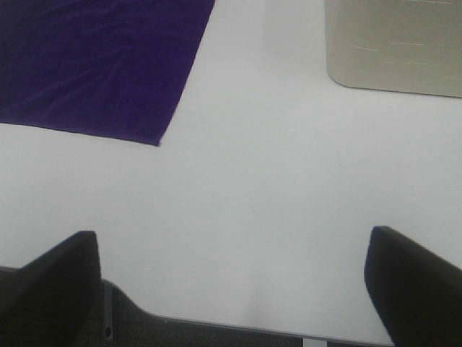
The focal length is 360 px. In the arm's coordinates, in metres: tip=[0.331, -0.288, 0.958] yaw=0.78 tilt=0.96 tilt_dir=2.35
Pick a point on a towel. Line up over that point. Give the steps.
Towel: at (100, 66)
Spot straight below the gripper: below the picture
Offset right in the picture ~ -0.163 m
Offset up in the picture ~ 0.334 m
Picture right, in the arm's axes = (cos(yaw), sin(yaw)) = (cos(0.78), sin(0.78)) = (0.711, 0.703)
Picture up, in the arm's axes = (-sin(yaw), cos(yaw)) = (-0.703, 0.711)
Move = offset right * picture right + offset up * picture up = -0.163 * (0.711, 0.703) + 0.334 * (-0.703, 0.711) = (-0.351, 0.123) m
Target = tip + move = (0.331, -0.288) + (-0.351, 0.123) = (-0.020, -0.165) m
Length of the move = sqrt((-0.351)**2 + 0.123**2) = 0.372 m
Lined up to begin with (within 0.02 m)? 0.372 >= 0.02, so no
